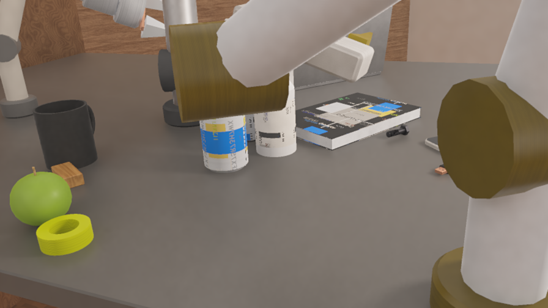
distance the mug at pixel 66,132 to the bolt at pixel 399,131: 51 centimetres
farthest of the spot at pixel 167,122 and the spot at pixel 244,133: the spot at pixel 167,122
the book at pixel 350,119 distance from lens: 82 centimetres
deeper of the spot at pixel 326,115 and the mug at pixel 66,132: the spot at pixel 326,115
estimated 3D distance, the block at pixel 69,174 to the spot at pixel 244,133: 25 centimetres
